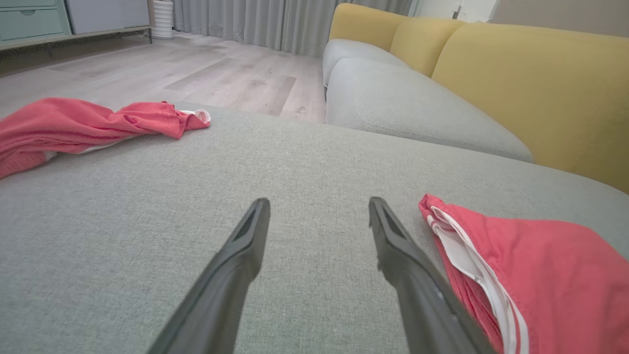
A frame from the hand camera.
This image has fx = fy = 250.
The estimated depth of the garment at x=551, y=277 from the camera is 0.19 m.
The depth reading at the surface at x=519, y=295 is 0.18 m.
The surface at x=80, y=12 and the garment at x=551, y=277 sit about 2.59 m from each other.
